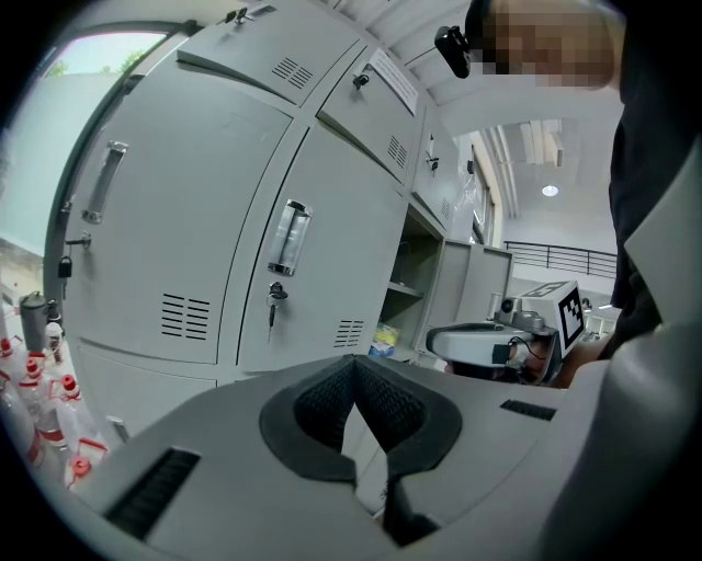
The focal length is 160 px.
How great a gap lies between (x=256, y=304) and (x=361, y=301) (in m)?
0.208

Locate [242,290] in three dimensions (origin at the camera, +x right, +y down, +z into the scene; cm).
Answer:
(-15.3, 1.9, 20.8)

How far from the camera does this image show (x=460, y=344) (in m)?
0.123

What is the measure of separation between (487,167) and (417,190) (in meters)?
4.837

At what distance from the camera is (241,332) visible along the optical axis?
0.210m

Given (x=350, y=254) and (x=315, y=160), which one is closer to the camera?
(x=315, y=160)

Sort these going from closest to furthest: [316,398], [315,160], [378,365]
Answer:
[316,398]
[378,365]
[315,160]

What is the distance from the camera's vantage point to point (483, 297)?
1.550 ft

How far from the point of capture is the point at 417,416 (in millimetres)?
57

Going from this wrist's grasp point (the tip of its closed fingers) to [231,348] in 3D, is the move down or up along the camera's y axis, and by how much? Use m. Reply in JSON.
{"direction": "down", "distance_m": 0.054}

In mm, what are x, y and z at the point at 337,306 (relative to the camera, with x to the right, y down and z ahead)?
(-28, 55, 312)

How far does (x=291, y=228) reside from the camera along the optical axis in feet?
0.755

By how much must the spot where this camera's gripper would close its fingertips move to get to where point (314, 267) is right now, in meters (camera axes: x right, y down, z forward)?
(-0.069, -0.069, 0.157)

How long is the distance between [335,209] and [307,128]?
15.2cm

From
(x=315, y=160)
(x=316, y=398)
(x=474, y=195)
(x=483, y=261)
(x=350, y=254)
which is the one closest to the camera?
(x=316, y=398)

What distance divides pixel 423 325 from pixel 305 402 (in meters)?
0.579

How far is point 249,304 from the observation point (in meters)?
0.211

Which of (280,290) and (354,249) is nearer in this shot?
(280,290)

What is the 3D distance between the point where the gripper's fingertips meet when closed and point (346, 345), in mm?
255

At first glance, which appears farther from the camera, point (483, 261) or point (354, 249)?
point (483, 261)

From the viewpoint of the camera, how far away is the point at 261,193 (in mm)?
203

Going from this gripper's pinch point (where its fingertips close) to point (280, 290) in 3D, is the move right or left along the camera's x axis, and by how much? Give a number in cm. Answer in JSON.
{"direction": "left", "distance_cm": 11.3}

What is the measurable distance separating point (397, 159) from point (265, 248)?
373 mm

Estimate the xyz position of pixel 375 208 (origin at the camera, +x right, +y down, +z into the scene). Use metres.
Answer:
(0.051, -0.147, 0.334)

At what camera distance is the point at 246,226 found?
0.201 metres

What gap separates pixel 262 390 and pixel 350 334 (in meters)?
0.297

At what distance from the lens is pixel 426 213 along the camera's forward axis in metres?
0.460
